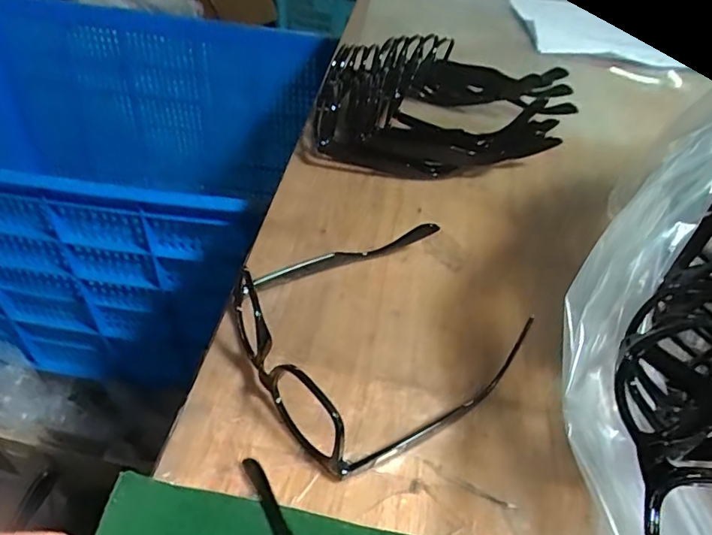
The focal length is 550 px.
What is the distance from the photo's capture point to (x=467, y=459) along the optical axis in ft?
1.002

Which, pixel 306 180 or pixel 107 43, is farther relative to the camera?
pixel 107 43

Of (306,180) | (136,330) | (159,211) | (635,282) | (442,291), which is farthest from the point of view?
(136,330)

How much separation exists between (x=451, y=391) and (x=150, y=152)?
0.822 meters

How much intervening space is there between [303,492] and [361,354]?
0.094 m

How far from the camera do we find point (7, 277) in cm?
67.8

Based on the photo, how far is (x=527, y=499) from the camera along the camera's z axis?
29.2 cm

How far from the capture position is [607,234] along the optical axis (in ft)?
0.930

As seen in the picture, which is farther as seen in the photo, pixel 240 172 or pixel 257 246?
pixel 240 172

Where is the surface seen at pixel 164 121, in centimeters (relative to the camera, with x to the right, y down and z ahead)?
(-32.9, -25.1, 94.8)

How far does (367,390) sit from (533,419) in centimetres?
10.0

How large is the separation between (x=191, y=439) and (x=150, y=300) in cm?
43.3

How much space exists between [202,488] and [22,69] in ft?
3.154

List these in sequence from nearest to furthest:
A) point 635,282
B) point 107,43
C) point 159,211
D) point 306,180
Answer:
point 635,282 < point 306,180 < point 159,211 < point 107,43

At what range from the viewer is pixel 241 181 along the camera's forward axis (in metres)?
0.978

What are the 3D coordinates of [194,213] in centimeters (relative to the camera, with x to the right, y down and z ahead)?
(-16.7, -5.6, 57.0)

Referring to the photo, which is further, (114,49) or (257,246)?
(114,49)

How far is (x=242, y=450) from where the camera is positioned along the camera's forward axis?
0.297 metres

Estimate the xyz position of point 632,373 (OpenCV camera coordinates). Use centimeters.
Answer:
(13.6, 5.3, 27.2)

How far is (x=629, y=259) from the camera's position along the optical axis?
283mm

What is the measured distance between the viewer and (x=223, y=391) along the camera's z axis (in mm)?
323

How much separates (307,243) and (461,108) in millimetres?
258

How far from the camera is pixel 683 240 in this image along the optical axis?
28.3 cm
